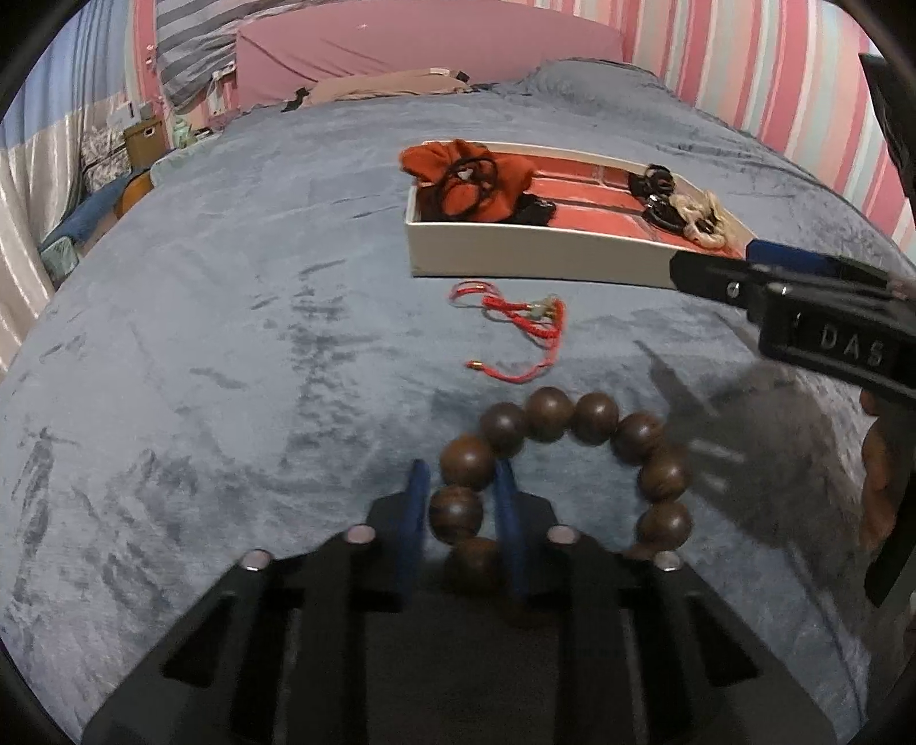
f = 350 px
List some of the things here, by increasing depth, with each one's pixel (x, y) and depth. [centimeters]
brown wooden bead bracelet: [468, 462], 11.7 cm
red string bracelet: [543, 321], 18.1 cm
white shallow box: [437, 249], 18.8 cm
orange scrunchie: [430, 163], 21.2 cm
black hair tie: [481, 171], 21.3 cm
black hair tie: [656, 179], 30.0 cm

